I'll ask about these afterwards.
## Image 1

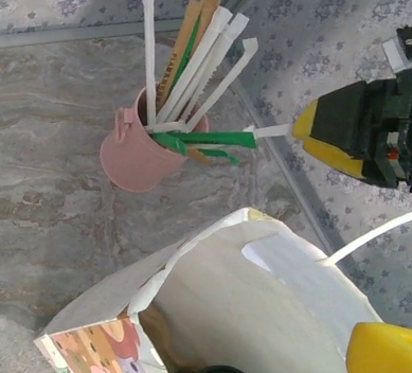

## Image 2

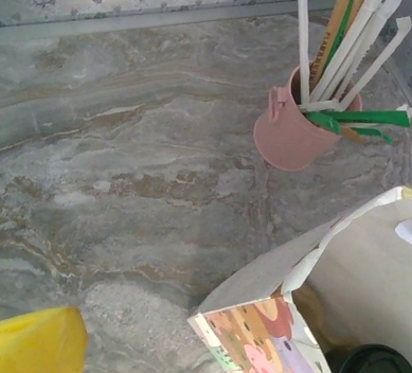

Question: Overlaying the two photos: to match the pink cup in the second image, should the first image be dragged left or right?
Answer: right

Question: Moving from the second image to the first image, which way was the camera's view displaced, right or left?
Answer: right

